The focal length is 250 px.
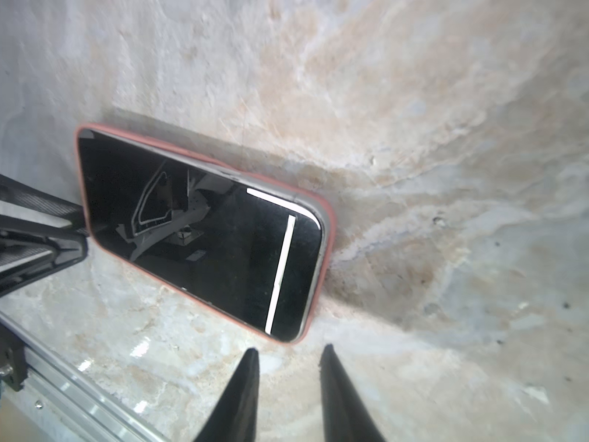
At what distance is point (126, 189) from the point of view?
0.436 feet

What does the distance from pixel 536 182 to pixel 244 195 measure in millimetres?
105

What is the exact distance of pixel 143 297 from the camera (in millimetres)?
169

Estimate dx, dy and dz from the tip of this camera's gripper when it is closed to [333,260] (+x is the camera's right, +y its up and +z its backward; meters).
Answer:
(0.021, 0.033, -0.021)

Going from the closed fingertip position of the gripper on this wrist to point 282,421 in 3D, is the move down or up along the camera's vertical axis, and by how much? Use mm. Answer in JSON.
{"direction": "down", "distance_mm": 65}

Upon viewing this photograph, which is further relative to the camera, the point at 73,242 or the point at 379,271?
the point at 73,242

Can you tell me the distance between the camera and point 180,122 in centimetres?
12.5

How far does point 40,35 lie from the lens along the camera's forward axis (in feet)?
0.472

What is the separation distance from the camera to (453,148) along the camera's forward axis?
8.9 centimetres

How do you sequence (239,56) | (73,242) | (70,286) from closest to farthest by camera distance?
(239,56), (73,242), (70,286)

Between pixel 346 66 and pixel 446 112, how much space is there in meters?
0.039

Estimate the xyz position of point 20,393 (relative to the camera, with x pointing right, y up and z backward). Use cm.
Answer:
(-32.9, -19.4, -28.7)

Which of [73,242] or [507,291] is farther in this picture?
[73,242]

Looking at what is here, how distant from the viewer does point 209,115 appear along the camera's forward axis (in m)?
0.119

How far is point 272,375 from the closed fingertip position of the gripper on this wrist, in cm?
6.2

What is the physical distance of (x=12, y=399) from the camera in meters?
0.303

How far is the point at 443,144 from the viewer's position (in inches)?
3.54

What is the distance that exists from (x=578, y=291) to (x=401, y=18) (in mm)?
107

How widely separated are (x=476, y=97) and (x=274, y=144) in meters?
0.076

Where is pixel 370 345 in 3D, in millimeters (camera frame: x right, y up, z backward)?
(36, -56, -119)

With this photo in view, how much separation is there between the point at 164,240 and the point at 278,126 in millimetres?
84

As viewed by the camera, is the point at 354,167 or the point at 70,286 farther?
the point at 70,286

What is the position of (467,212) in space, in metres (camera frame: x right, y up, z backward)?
(0.064, 0.003, -0.093)

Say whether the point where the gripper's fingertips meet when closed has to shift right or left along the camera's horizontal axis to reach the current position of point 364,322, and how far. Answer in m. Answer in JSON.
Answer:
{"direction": "right", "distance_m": 0.036}

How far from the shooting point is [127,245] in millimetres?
146

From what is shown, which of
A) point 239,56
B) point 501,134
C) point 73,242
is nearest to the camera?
point 501,134

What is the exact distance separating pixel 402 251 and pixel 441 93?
56 mm
